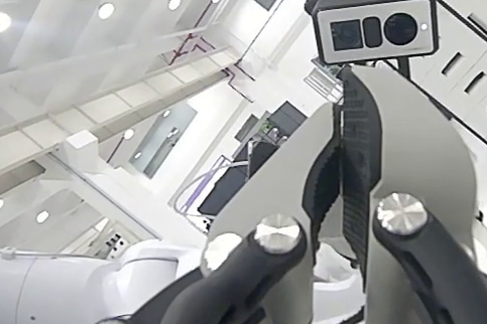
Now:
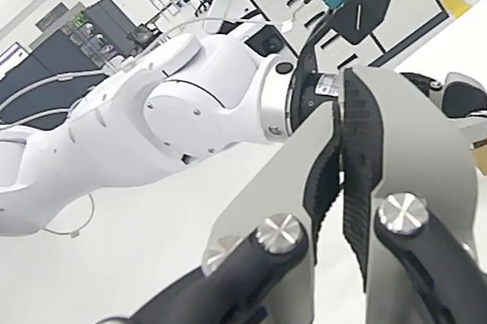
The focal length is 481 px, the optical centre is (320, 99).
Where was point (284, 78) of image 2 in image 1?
hidden
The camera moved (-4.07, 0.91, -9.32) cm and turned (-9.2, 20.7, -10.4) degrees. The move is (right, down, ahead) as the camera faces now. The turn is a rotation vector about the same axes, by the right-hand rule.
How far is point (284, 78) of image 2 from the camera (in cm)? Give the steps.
Match in image 1: hidden, so can't triangulate
Depth ≈ 39.7 cm
